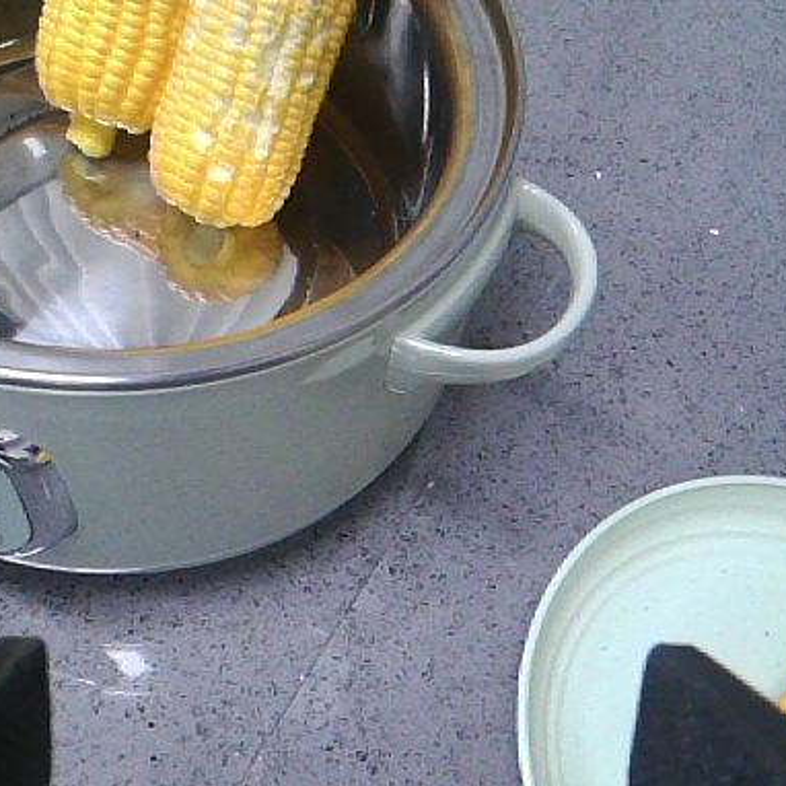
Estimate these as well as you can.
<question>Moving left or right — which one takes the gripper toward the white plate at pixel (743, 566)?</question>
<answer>right</answer>
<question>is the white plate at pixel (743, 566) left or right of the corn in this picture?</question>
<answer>right</answer>
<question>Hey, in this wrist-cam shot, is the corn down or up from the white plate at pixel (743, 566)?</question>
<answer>up</answer>
